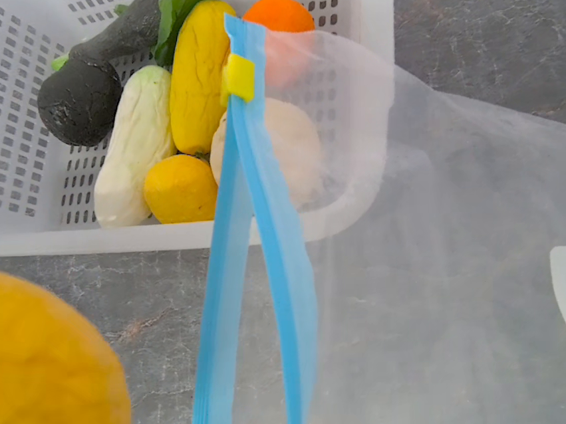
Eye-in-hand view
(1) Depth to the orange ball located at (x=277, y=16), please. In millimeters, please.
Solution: 324 mm
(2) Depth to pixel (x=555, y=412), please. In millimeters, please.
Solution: 248 mm
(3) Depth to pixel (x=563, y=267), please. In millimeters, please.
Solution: 267 mm
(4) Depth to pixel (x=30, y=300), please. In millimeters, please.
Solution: 70 mm
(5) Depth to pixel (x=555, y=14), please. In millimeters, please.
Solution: 313 mm
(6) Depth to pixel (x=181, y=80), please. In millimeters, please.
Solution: 336 mm
